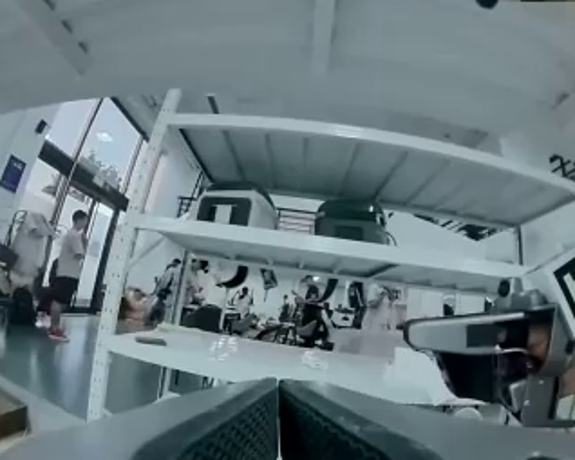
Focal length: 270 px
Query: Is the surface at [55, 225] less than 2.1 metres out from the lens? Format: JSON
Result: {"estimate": false}
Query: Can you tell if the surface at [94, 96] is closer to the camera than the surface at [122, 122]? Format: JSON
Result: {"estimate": true}
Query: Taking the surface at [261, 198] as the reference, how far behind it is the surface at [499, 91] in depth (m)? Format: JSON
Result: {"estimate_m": 0.59}
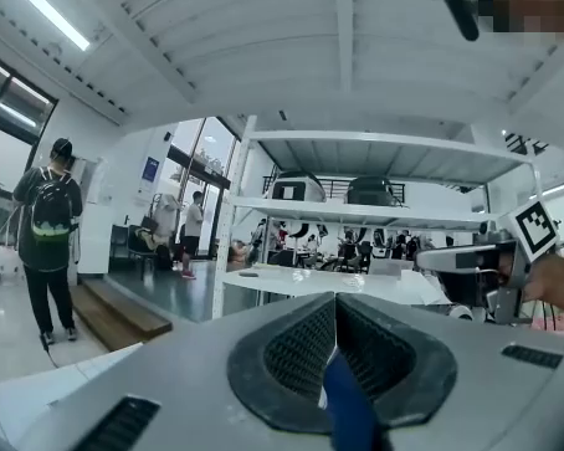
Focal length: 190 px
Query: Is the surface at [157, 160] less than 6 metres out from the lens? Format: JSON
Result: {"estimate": true}
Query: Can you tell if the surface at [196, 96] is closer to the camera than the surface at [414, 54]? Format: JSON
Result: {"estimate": false}
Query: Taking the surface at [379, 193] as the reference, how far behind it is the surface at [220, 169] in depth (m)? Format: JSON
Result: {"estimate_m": 5.30}
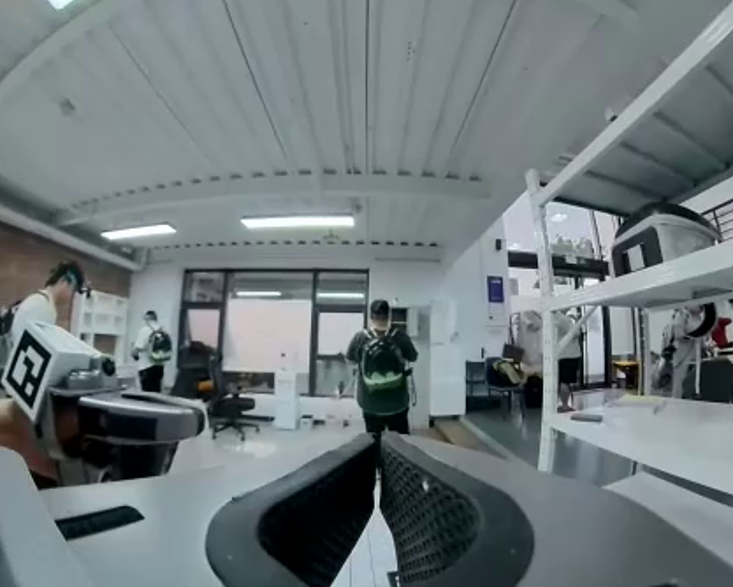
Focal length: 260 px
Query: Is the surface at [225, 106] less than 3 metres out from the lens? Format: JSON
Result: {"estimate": true}
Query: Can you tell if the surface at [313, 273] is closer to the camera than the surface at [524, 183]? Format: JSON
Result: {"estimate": false}
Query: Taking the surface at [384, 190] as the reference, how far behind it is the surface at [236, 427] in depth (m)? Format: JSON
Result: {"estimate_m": 0.78}
